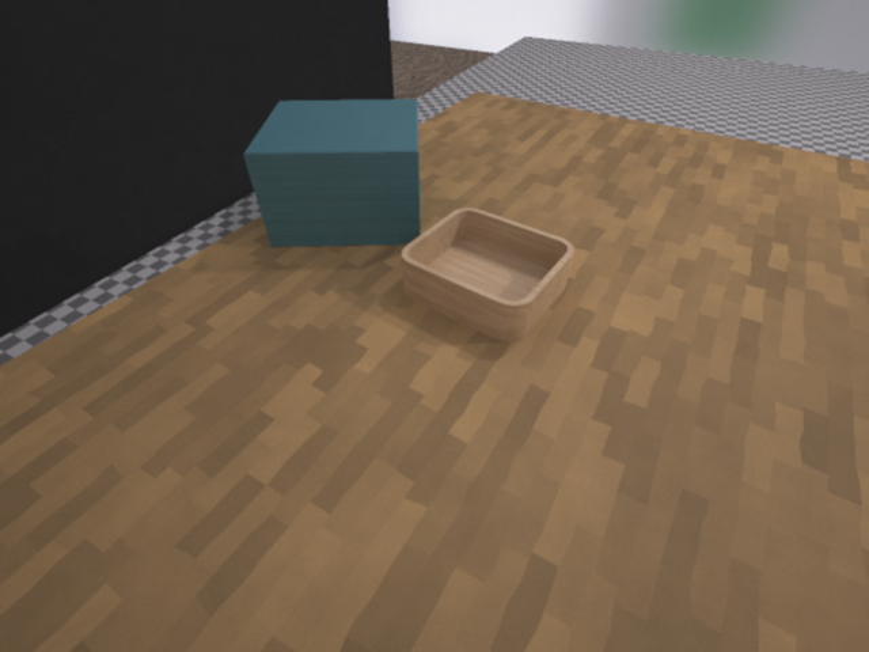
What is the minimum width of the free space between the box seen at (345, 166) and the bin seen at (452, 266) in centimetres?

2

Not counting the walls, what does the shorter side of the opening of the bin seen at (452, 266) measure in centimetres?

7

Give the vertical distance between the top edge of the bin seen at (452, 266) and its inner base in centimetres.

2

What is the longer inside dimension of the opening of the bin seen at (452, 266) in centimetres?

8

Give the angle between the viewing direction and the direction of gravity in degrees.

47

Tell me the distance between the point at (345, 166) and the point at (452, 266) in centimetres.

9

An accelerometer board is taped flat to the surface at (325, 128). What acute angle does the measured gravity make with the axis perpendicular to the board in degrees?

0

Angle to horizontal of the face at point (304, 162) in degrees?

90

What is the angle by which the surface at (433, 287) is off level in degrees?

90

